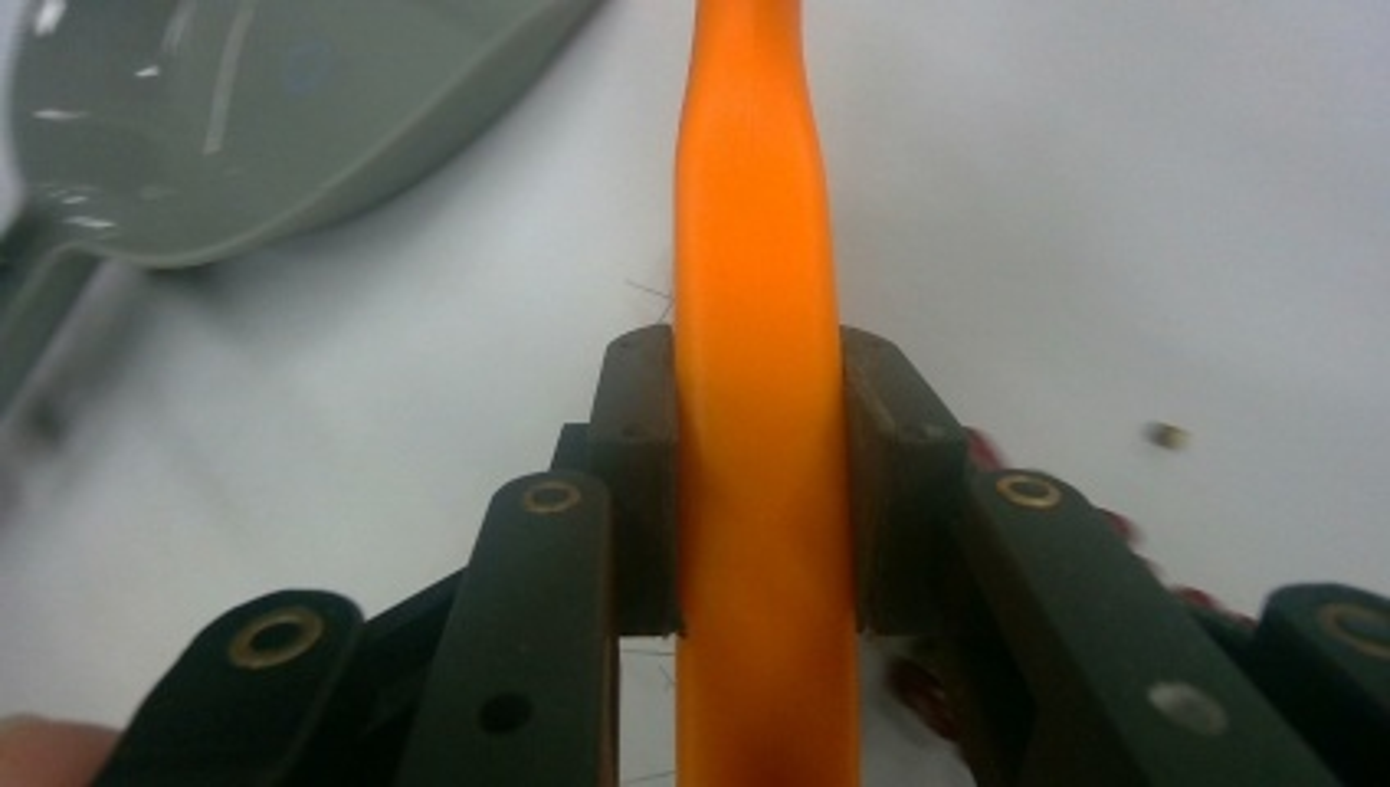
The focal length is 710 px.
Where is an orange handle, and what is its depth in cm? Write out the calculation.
Pixel: (765, 654)
Endpoints: (680, 393), (840, 393)
Size in the image = 840 - 680 = 160 px
Physical size ≈ 1.9 cm
Depth = focal length · physical size / size in the image = 710 · 1.9 / 160 = 8.4 cm
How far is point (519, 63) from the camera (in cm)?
17.9
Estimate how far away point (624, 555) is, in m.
0.08
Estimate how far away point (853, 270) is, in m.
0.15
